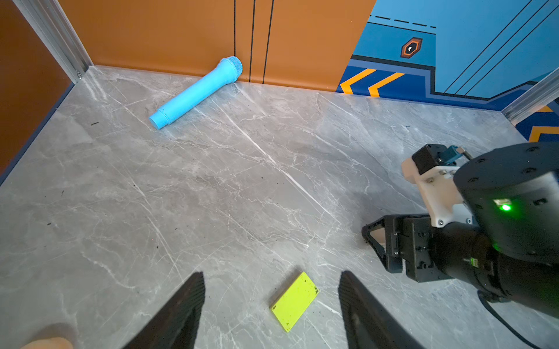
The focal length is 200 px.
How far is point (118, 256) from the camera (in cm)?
25.3
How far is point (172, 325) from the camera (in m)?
0.066
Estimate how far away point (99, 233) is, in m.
0.263
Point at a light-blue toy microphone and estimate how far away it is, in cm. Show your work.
Pixel: (228, 70)
Opposite edges: (155, 127), (240, 61)
Size in pixels = √((240 - 155)² + (127 - 61)²) = 108 px
True size ≈ 22.8 cm
Distance = focal length × true size / size in pixels = 200 × 22.8 / 108 = 42.2 cm
